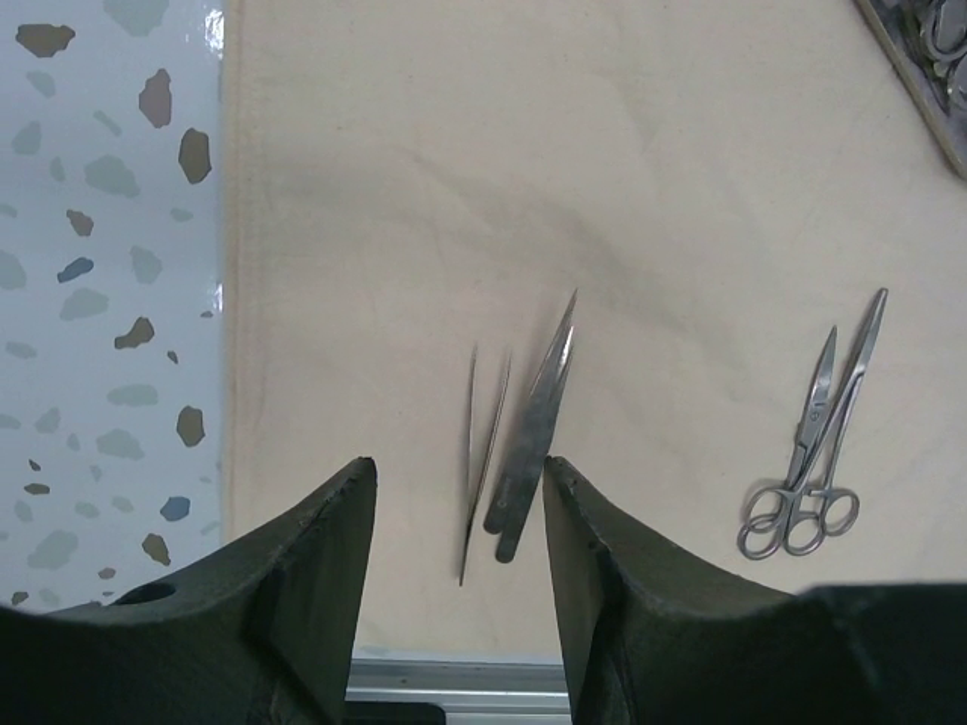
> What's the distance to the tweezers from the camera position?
288 mm
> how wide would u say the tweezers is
19 mm
